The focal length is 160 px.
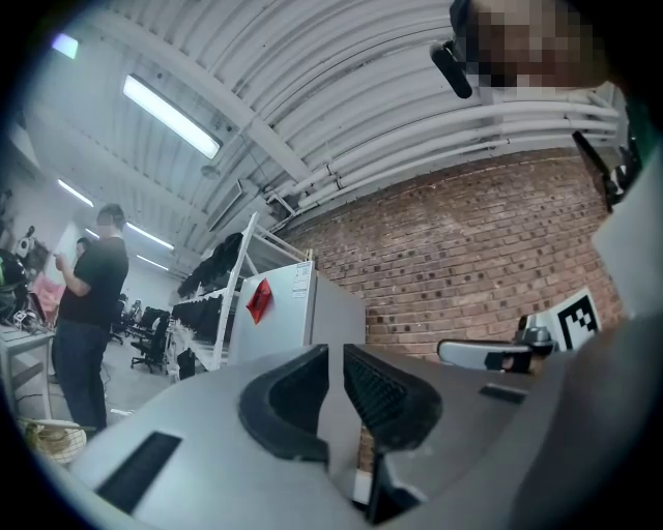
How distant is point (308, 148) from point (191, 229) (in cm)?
283.2

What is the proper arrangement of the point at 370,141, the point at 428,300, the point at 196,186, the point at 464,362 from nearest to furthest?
the point at 464,362 < the point at 428,300 < the point at 370,141 < the point at 196,186

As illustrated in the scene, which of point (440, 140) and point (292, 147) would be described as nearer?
point (440, 140)

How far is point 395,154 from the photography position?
1.044 meters

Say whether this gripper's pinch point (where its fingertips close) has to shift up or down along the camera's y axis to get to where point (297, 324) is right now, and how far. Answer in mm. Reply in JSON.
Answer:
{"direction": "down", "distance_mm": 142}

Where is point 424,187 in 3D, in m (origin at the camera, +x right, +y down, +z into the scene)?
(0.746, -0.636, 1.105)

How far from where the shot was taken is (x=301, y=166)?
4.765 feet

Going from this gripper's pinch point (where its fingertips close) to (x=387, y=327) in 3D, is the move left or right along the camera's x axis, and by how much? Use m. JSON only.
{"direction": "right", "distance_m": 0.322}

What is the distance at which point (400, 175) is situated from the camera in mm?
1224

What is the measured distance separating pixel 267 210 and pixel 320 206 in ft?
2.070

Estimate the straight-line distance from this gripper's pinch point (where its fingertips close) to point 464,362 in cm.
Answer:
15.0

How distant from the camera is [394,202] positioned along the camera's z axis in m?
1.218

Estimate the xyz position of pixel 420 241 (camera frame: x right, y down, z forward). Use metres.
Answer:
(0.585, -0.156, 0.973)

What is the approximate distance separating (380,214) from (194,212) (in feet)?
9.507

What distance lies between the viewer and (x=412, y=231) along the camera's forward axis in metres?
1.031

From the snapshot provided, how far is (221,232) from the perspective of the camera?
2085mm

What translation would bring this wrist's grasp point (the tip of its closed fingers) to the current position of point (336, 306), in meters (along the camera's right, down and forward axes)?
(0.003, 0.130, 0.550)

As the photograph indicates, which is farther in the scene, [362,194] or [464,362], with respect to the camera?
[362,194]

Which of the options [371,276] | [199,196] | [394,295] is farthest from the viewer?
[199,196]

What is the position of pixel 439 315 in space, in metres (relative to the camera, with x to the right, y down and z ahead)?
(0.589, 0.281, 0.748)

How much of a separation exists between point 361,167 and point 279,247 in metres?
0.989

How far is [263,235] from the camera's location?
1048 millimetres

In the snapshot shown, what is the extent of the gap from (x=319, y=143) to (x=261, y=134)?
0.554 meters

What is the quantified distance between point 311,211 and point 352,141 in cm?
91.6

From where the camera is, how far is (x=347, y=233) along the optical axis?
1372 millimetres

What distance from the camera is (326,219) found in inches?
63.55
